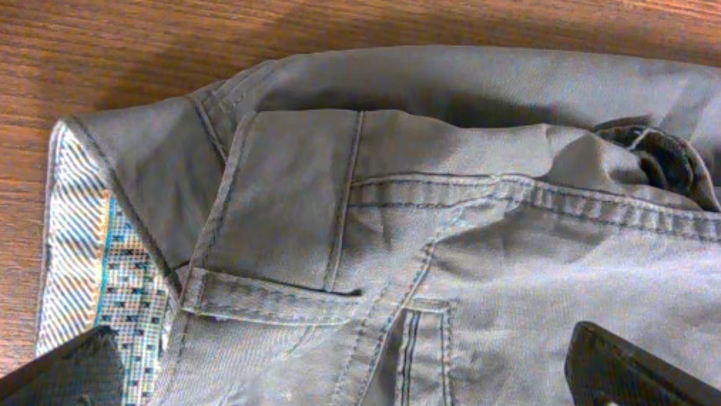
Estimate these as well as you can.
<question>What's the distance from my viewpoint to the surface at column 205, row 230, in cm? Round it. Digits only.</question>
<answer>13</answer>
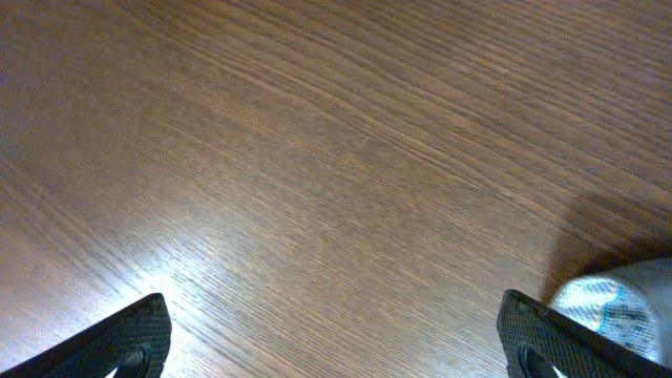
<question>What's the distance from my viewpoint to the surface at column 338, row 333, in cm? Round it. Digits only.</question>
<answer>19</answer>
